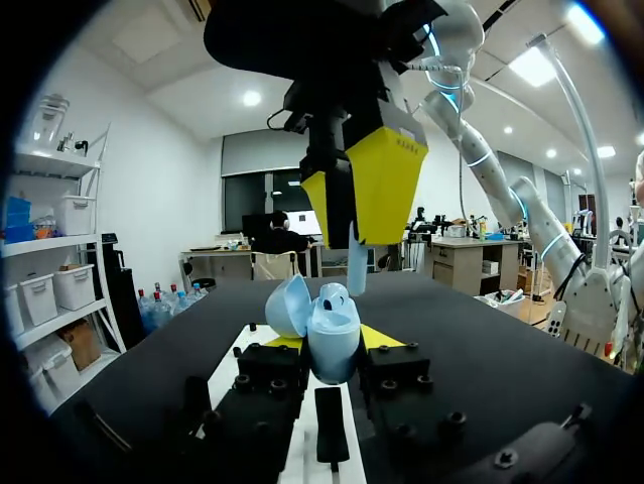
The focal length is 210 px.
**Question:** depth from camera for the pale blue earbud at column 358, row 270
[cm] Spell it out.
**Answer:** eight centimetres

**Question:** Depth reading at the spot at pixel column 335, row 270, in cm? Spell it out.
**Answer:** two hundred fifty-eight centimetres

**Question:** Tell me: the spot at pixel column 230, row 271 or the spot at pixel column 351, row 396, which is nearer the camera?
**Answer:** the spot at pixel column 351, row 396

**Question:** What's the depth to the spot at pixel column 197, row 280, in cm? Spell it out.
**Answer:** two hundred two centimetres

**Question:** Say the depth of the spot at pixel column 182, row 198. [cm] Spell it out.
**Answer:** two hundred twenty-eight centimetres

